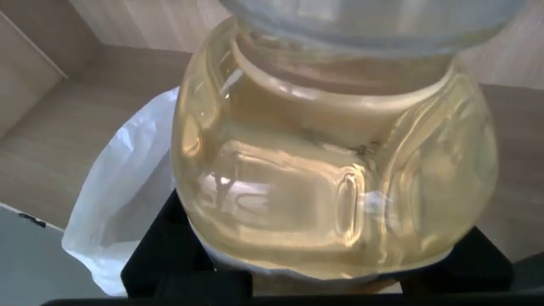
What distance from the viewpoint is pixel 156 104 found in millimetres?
495

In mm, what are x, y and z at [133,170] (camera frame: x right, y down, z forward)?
(-251, 35, 498)

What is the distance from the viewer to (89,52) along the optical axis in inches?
30.40

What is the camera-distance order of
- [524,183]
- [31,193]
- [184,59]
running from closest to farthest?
1. [524,183]
2. [31,193]
3. [184,59]

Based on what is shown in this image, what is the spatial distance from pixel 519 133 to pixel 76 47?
100.9cm

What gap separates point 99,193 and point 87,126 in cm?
24.7

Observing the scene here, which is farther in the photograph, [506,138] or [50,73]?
[50,73]

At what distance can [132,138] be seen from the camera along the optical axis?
0.49m

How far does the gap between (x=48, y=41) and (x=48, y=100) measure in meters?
0.15

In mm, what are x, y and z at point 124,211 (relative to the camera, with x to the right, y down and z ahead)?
(-259, 106, 483)

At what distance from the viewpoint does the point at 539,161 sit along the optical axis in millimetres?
422

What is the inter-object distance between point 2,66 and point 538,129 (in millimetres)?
1071

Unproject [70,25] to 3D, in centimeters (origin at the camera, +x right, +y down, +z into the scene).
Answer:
(-52.3, -32.6, 71.4)

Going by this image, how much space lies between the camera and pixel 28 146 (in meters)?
0.62

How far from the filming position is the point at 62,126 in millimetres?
640

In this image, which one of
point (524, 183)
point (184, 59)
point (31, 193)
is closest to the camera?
point (524, 183)

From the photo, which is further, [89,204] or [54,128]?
[54,128]

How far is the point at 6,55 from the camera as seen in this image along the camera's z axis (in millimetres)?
619

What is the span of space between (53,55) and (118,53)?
153 mm

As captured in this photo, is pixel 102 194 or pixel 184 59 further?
pixel 184 59

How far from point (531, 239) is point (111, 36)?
0.98m

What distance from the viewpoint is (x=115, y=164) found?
0.48 metres

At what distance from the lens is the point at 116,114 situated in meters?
0.63
